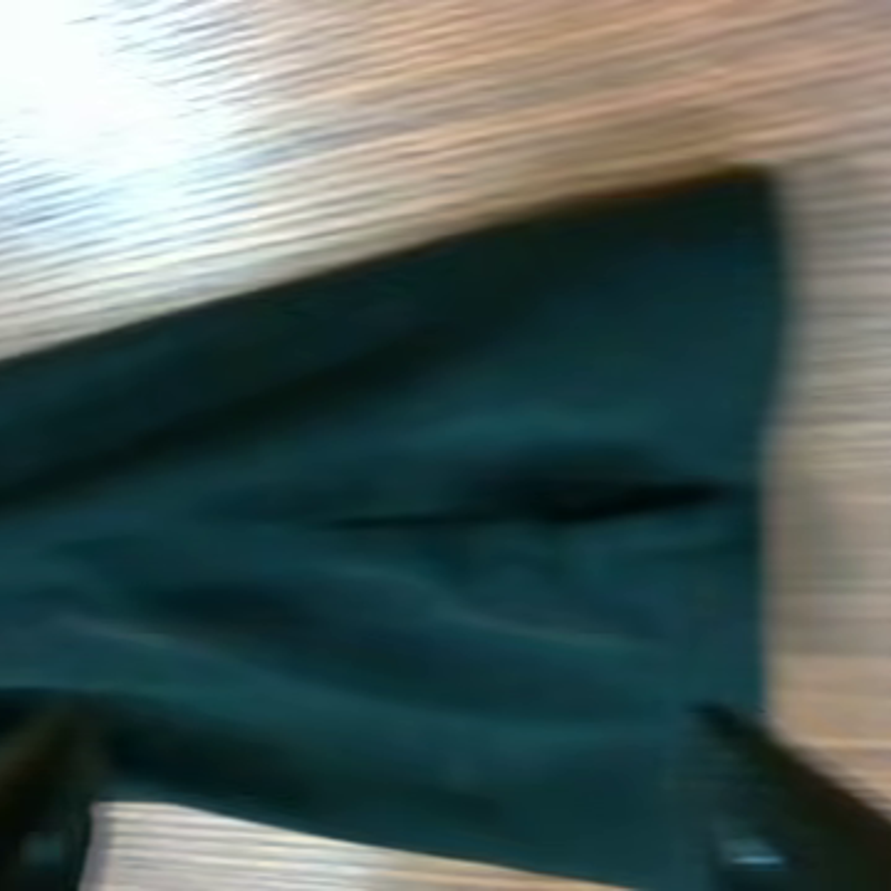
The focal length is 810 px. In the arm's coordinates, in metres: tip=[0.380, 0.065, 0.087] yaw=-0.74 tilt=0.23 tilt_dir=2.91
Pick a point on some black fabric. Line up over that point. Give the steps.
Black fabric: at (335, 520)
Going straight down, the gripper lands at: (495, 398)
Gap right in the picture ≈ -0.038 m
Gap up in the picture ≈ -0.041 m
Picture right, in the arm's axes = (cos(yaw), sin(yaw)) = (cos(-0.74), sin(-0.74)) = (0.738, -0.674)
Picture up, in the arm's axes = (-sin(yaw), cos(yaw)) = (0.674, 0.738)
Move = gap right × picture right + gap up × picture up = -0.038 × (0.738, -0.674) + (-0.041) × (0.674, 0.738) = (-0.056, -0.005) m
New position = tip + move = (0.380, 0.065) + (-0.056, -0.005) = (0.324, 0.060) m
Distance to move = √((-0.056)² + (-0.005)²) = 0.056 m
Lined up before the move (within 0.02 m)? 0.056 ≥ 0.02, so no
